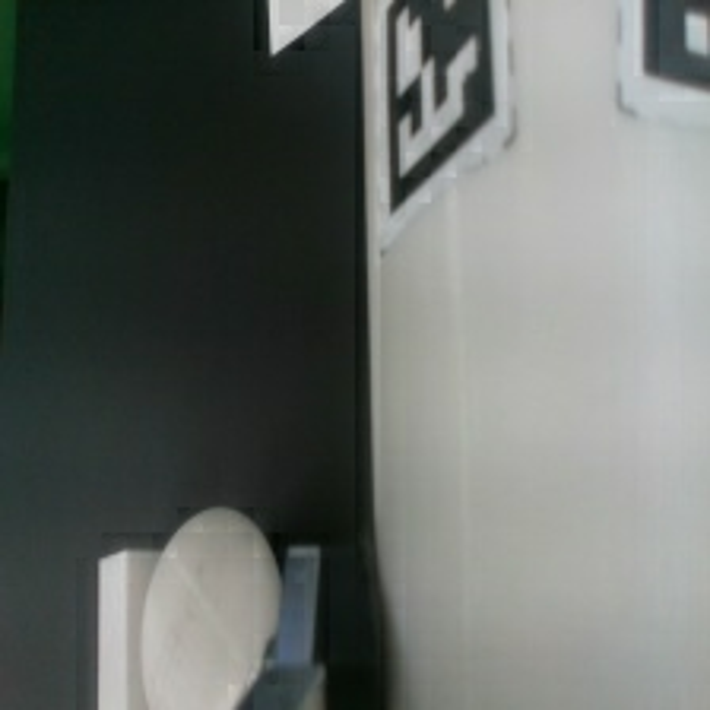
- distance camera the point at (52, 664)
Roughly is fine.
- approximately 30 centimeters
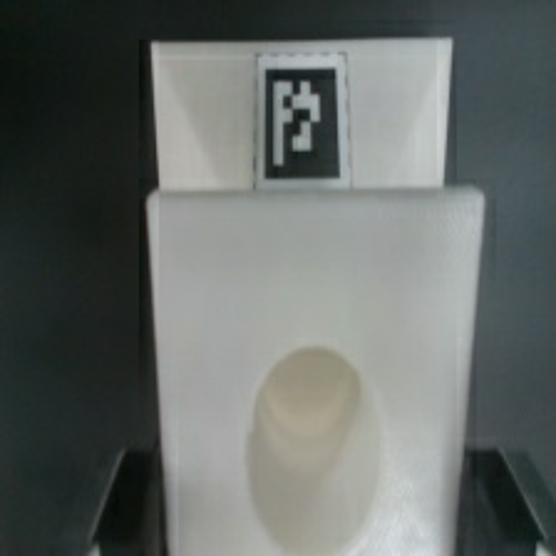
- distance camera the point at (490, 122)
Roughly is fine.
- approximately 13 centimeters
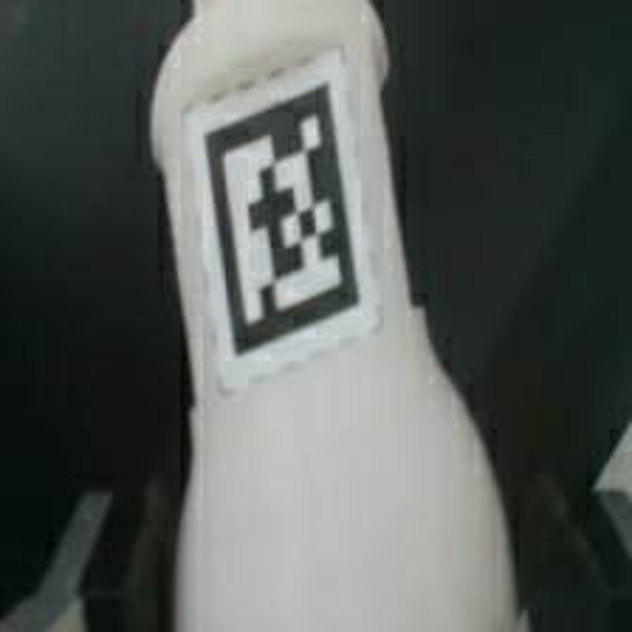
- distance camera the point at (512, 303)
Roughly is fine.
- approximately 11 centimeters
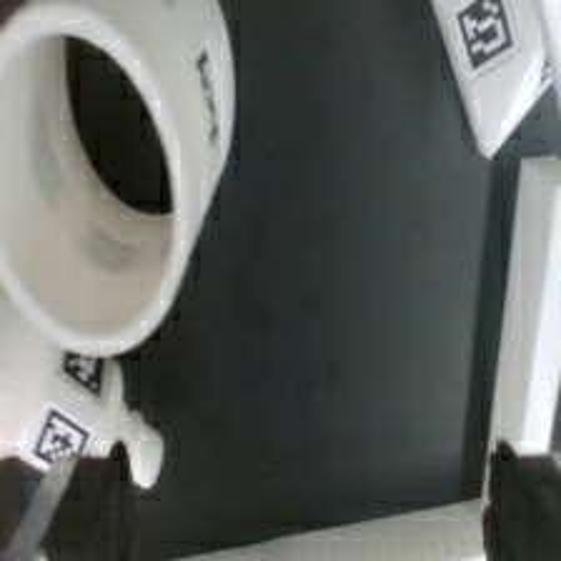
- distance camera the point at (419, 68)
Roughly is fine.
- approximately 22 centimeters
